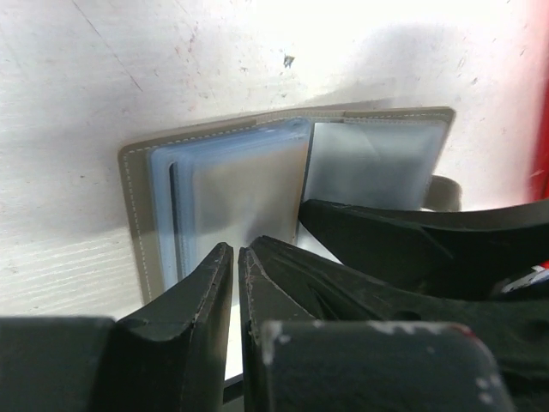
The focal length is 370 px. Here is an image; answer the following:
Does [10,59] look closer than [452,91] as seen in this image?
Yes

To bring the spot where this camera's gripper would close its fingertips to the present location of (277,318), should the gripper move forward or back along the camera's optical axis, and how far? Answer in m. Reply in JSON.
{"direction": "back", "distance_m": 0.071}

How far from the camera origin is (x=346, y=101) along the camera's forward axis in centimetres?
18.2

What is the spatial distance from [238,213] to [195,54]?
0.069m

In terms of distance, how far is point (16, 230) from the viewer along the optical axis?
13.2 cm

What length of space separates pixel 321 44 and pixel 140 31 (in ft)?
0.246

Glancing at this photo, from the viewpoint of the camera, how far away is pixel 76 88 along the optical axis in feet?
0.386

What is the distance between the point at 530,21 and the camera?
8.70 inches

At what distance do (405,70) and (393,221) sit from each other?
8.0cm

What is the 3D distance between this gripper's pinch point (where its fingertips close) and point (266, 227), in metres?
0.040

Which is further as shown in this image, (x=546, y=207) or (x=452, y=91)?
(x=452, y=91)

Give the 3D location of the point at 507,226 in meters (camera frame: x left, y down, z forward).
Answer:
(-0.084, 0.007, 0.140)

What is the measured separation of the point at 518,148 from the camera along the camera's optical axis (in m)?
0.297

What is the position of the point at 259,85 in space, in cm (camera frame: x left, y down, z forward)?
(0.6, -4.9, 15.3)

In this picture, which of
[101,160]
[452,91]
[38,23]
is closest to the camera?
[38,23]

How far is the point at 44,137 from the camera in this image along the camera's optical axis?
12.0 cm

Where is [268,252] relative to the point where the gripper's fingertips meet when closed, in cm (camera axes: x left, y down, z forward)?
(-1.3, 0.1, 1.0)

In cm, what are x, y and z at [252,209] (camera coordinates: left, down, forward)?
(1.1, 0.1, 17.3)

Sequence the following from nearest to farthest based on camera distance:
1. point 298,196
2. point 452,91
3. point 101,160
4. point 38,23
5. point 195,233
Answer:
point 38,23 → point 101,160 → point 195,233 → point 298,196 → point 452,91

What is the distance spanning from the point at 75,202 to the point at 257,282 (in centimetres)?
8.5

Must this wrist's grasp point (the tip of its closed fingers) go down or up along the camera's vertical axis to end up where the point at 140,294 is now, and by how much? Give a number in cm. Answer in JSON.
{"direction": "down", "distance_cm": 2.6}

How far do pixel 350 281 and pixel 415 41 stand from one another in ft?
0.406

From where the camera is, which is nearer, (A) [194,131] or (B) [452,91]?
(A) [194,131]

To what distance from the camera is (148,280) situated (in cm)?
17.8

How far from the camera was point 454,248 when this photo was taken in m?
0.152

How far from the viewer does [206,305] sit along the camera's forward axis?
8.5 centimetres

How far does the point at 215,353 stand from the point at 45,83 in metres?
0.098
